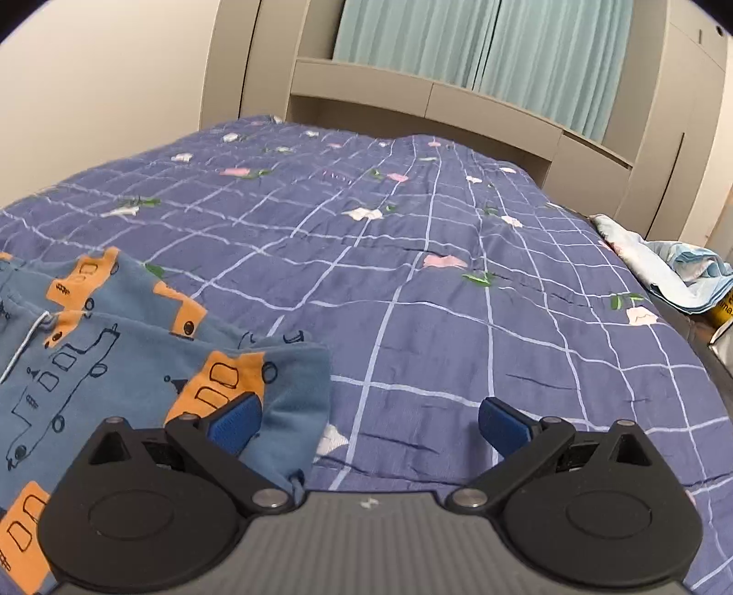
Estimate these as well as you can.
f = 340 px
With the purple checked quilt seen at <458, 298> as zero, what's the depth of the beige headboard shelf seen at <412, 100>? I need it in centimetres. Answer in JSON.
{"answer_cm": 115.5}
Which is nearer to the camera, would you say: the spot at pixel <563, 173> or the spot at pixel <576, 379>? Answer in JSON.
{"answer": "spot at pixel <576, 379>"}
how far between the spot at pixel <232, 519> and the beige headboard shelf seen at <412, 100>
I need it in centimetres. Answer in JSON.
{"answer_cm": 174.6}
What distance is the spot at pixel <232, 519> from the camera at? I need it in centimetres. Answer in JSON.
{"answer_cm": 4.8}
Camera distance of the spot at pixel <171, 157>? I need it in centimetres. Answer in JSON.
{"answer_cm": 50.6}
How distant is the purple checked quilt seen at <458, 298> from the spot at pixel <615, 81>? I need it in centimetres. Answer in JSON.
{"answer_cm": 240.9}
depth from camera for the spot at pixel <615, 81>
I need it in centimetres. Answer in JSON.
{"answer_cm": 134.0}
